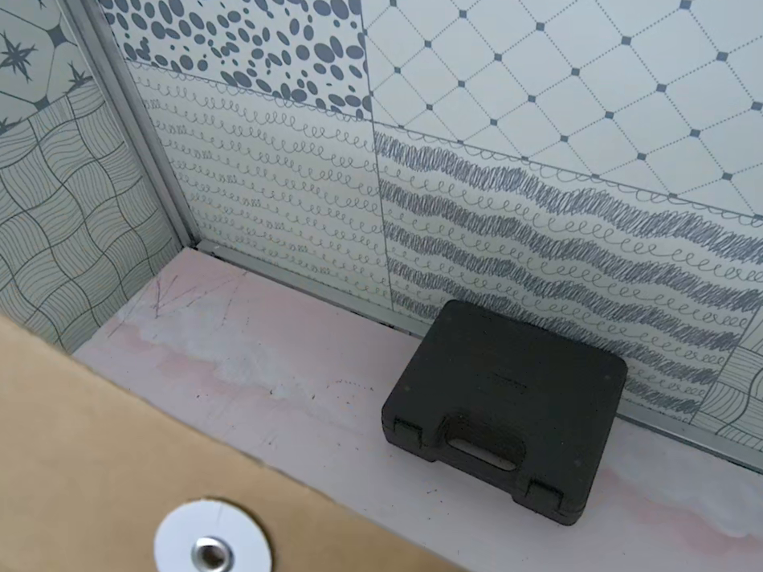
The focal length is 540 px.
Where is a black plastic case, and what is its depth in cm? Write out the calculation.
Location: (502, 402)
Endpoints: (413, 358), (603, 446)
Size in pixels = √((603 − 413)² + (446 − 358)²) = 209 px
Real size ≈ 22.5 cm
Depth = focal length × real size / size in pixels = 540 × 22.5 / 209 = 58.1 cm
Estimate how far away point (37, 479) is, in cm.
11.0
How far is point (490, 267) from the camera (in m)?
0.636
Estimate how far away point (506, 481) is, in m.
0.562
